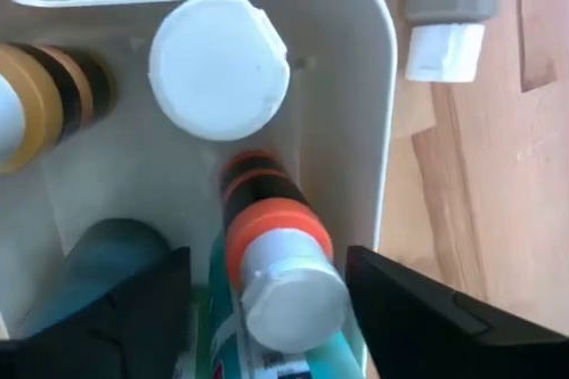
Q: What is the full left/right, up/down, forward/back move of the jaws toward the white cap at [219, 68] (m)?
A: 0.015 m to the left, 0.055 m up, 0.020 m back
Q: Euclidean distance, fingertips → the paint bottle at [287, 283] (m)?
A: 0.018 m
